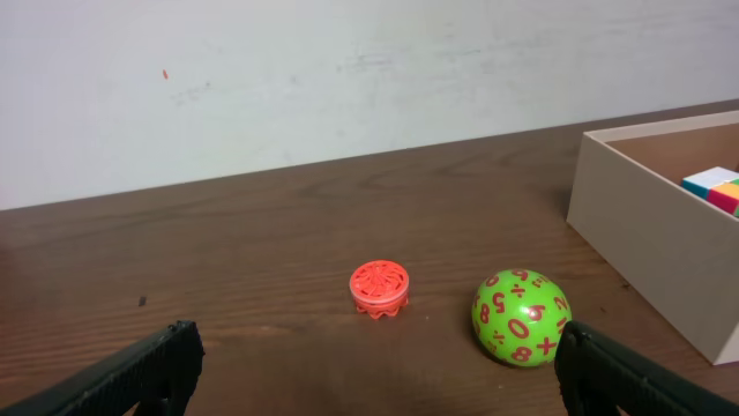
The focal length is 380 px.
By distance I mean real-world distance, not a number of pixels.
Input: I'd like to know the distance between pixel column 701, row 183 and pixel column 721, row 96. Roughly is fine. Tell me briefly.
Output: Around 0.48 m, point to point.
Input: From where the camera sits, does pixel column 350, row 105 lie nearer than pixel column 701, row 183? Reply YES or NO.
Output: NO.
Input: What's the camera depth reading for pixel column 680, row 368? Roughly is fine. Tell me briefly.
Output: That's 0.25 m.
